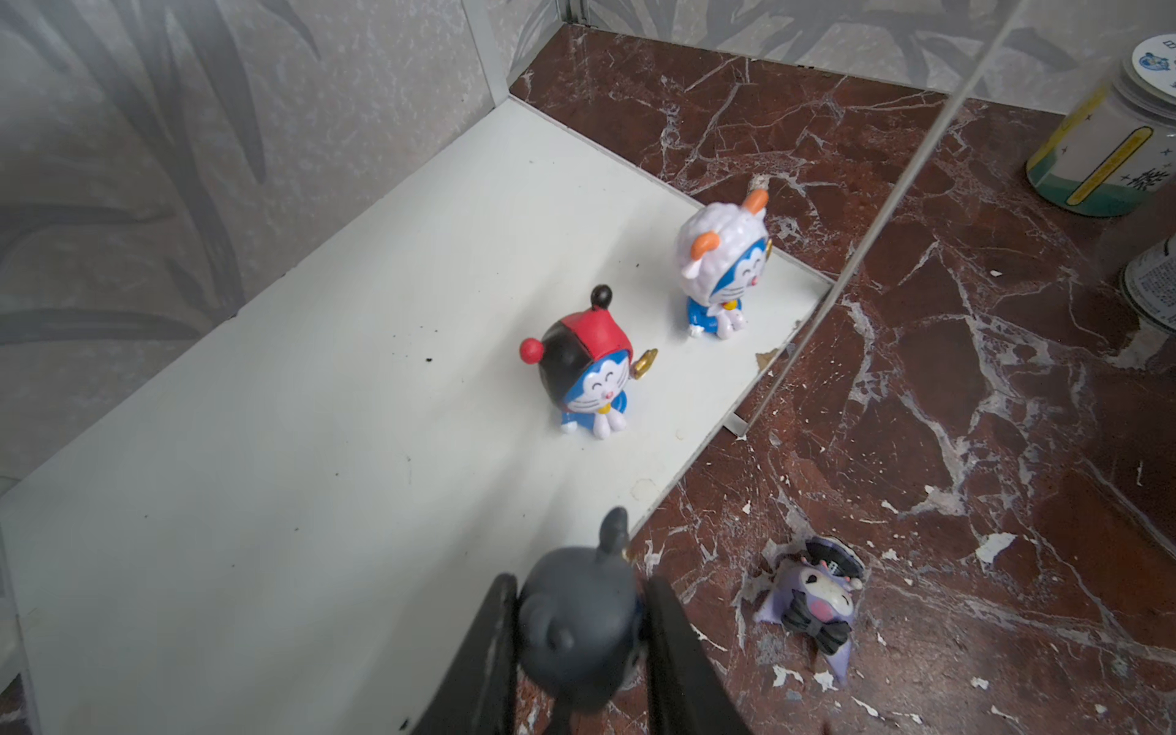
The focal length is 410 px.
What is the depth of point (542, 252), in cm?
18.7
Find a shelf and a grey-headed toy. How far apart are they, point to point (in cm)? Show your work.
Shelf: pixel (286, 445), depth ~ 16.6 cm
Grey-headed toy: pixel (577, 626), depth ~ 7.7 cm
Difference in the image plane ~ 12.0 cm
Depth difference = 16.6 - 7.7 = 8.9 cm
Total distance = sqrt(difference in the image plane**2 + depth difference**2) = sqrt(12.0**2 + 8.9**2) = 14.9 cm
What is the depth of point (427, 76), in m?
0.463
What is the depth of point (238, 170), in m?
0.345
